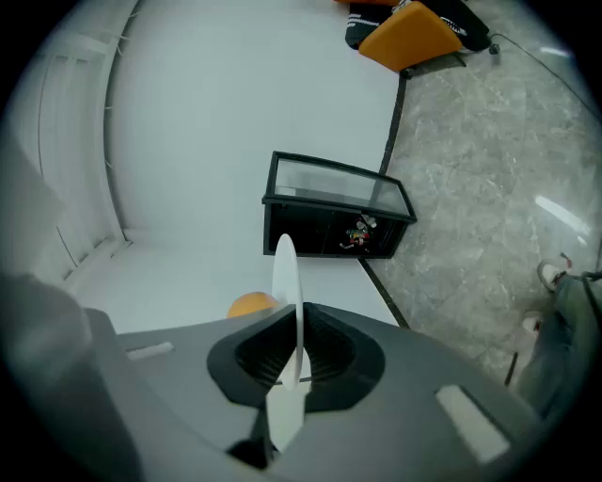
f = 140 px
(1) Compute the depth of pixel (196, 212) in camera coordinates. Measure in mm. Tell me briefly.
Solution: Pixel (196, 212) has a depth from the camera of 1046 mm.
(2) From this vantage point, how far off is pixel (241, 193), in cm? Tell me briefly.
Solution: From the viewpoint of this photo, pixel (241, 193) is 104.2 cm away.
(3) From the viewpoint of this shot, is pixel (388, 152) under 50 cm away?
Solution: no
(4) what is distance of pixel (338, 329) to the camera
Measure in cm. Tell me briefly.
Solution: Pixel (338, 329) is at a depth of 7.0 cm.
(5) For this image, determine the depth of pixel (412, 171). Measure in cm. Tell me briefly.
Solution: Pixel (412, 171) sits 87.5 cm from the camera.
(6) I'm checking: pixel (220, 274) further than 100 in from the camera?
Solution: no
